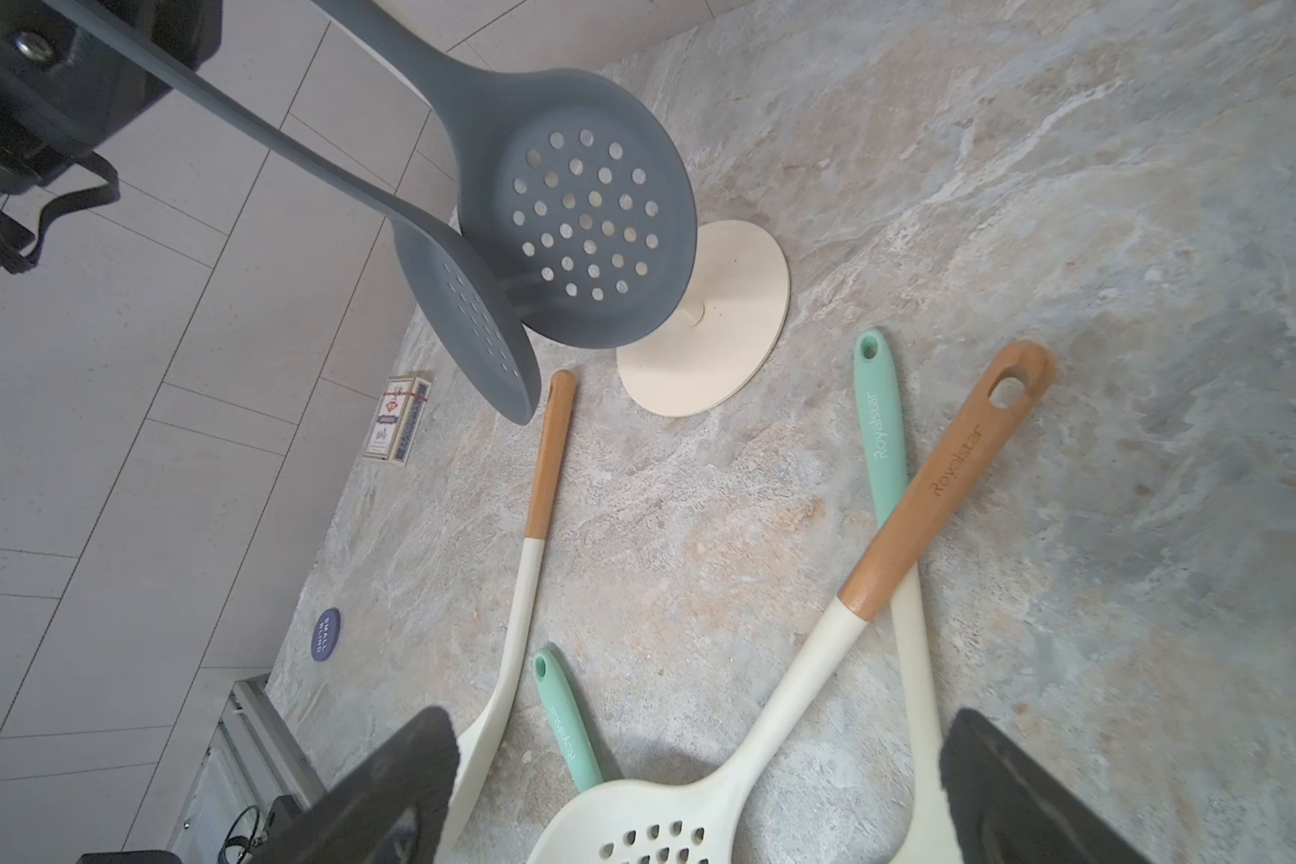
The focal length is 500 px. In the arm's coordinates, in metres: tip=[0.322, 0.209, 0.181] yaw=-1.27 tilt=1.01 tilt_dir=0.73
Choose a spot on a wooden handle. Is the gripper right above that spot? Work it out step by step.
Wooden handle: at (979, 432)
Spot straight below the gripper: (900, 705)
Error right in the picture ≈ 0.053 m
Error up in the picture ≈ 0.096 m
Picture right, in the arm's axes = (cos(yaw), sin(yaw)) = (cos(-1.27), sin(-1.27)) = (0.296, -0.955)
Picture up, in the arm's axes = (-sin(yaw), cos(yaw)) = (0.955, 0.296)
Move = error right × picture right + error up × picture up = 0.053 × (0.296, -0.955) + 0.096 × (0.955, 0.296) = (0.107, -0.022) m
Target = tip + move = (0.322, 0.209) + (0.107, -0.022) = (0.429, 0.187) m
Distance to move = √(0.107² + (-0.022)²) = 0.109 m
Lined up (within 0.02 m)? 0.109 ≥ 0.02, so no
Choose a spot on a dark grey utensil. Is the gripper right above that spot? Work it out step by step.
Dark grey utensil: at (575, 193)
Spot straight below the gripper: (900, 705)
Error right in the picture ≈ -0.079 m
Error up in the picture ≈ 0.194 m
Picture right, in the arm's axes = (cos(yaw), sin(yaw)) = (cos(-1.27), sin(-1.27)) = (0.296, -0.955)
Picture up, in the arm's axes = (-sin(yaw), cos(yaw)) = (0.955, 0.296)
Move = error right × picture right + error up × picture up = -0.079 × (0.296, -0.955) + 0.194 × (0.955, 0.296) = (0.162, 0.133) m
Target = tip + move = (0.322, 0.209) + (0.162, 0.133) = (0.484, 0.342) m
Distance to move = √(0.162² + 0.133²) = 0.210 m
Lined up (within 0.02 m)? 0.210 ≥ 0.02, so no
